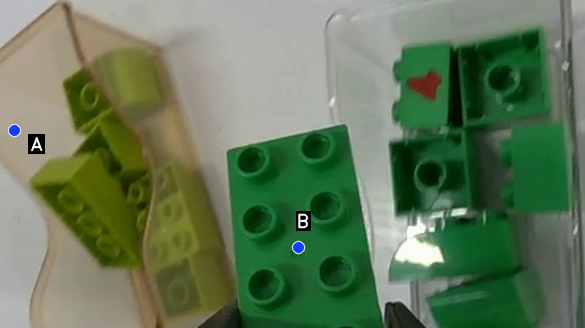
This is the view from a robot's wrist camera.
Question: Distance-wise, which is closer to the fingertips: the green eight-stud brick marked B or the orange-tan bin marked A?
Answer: the green eight-stud brick

